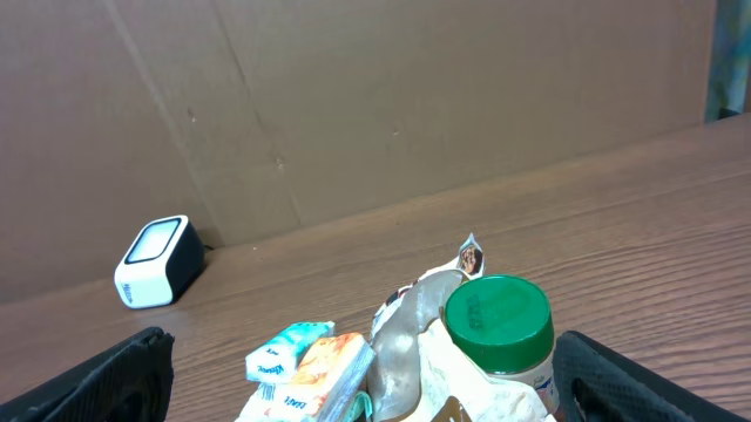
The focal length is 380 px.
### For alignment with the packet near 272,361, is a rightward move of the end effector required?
nope

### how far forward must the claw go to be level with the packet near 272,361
0.157 m

